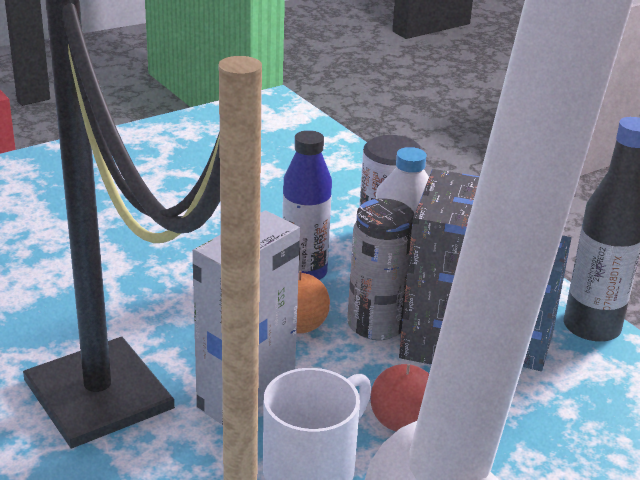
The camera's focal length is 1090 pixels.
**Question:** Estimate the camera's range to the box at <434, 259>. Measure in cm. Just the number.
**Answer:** 100.3

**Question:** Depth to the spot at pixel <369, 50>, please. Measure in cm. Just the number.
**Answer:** 354.8

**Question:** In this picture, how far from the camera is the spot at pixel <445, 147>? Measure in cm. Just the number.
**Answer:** 299.8

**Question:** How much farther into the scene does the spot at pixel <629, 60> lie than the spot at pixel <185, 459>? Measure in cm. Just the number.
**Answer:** 182.2

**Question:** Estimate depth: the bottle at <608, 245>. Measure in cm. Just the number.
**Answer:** 104.9

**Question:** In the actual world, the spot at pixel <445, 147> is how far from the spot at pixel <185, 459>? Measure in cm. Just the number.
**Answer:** 215.0

